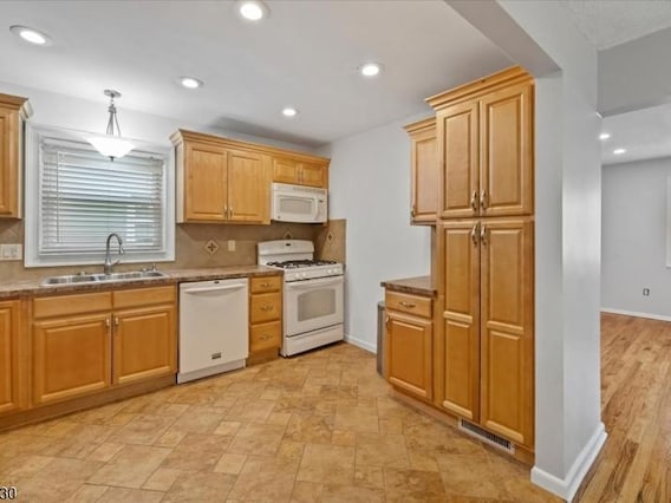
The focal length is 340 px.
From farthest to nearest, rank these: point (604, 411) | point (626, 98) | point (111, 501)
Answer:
point (604, 411)
point (626, 98)
point (111, 501)

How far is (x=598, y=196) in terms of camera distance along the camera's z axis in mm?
2078

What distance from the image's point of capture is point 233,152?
11.4 ft

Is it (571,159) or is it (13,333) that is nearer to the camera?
(571,159)

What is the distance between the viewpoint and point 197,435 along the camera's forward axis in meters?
2.19

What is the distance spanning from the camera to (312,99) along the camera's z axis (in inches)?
117

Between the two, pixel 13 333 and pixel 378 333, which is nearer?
pixel 13 333

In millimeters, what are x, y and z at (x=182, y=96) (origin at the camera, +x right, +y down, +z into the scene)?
(-1296, -1314, 2874)

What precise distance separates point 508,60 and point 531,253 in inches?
53.4

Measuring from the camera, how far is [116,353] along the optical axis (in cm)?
256

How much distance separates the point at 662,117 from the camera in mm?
3408

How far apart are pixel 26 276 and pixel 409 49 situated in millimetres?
3320

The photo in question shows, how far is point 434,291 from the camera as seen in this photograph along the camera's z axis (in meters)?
2.31

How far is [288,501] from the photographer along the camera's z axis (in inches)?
65.3

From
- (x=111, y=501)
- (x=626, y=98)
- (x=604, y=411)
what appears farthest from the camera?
(x=604, y=411)

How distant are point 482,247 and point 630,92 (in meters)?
1.18

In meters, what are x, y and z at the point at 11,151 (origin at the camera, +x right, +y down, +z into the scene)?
(-2.27, -0.70, 2.36)

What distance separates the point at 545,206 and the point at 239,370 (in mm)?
2861

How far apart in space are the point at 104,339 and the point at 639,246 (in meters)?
7.13

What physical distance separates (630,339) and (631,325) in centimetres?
88

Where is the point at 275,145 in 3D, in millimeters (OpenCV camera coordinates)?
(-738, -1304, 4204)

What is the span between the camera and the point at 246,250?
3.93m

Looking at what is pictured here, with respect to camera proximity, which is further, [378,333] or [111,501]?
[378,333]
